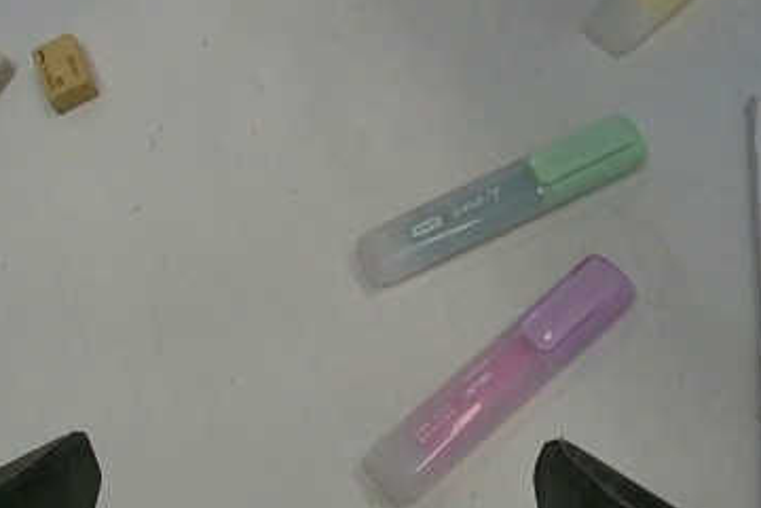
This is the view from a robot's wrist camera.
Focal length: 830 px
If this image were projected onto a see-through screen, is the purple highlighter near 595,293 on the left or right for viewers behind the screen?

left

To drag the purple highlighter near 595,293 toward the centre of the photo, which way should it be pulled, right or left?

left

